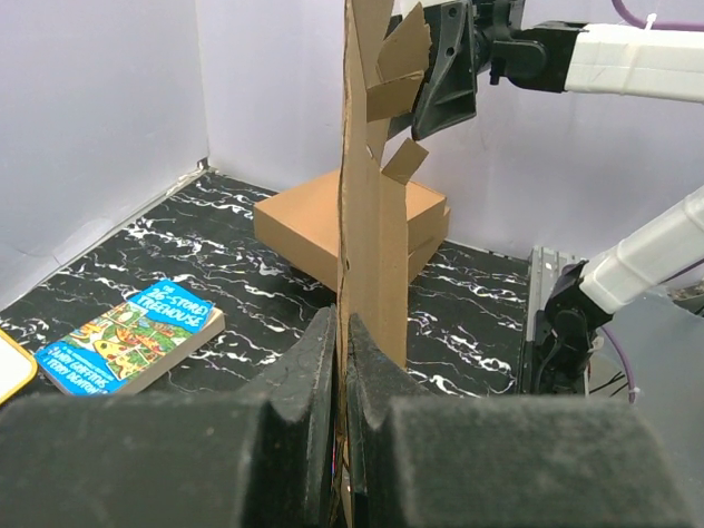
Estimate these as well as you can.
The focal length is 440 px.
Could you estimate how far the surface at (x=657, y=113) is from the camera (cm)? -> 66 cm.
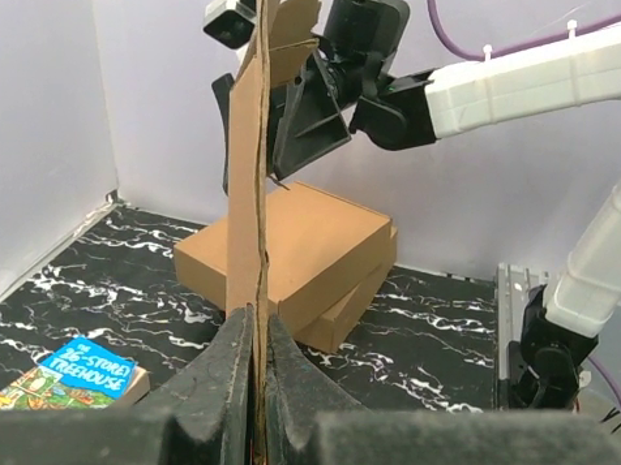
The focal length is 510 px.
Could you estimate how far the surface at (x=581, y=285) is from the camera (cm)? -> 52 cm.
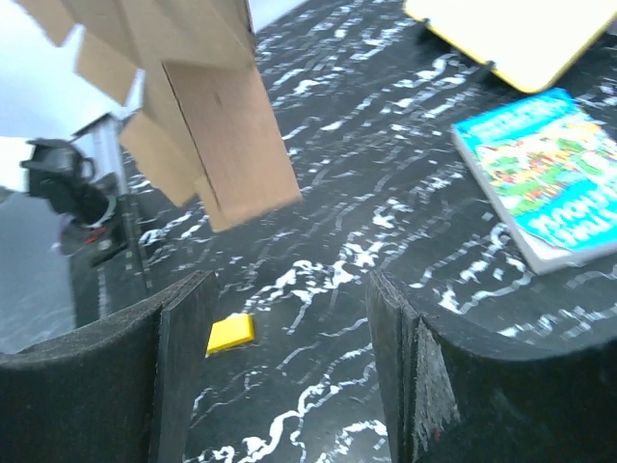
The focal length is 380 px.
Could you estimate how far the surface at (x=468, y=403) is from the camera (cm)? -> 6 cm.
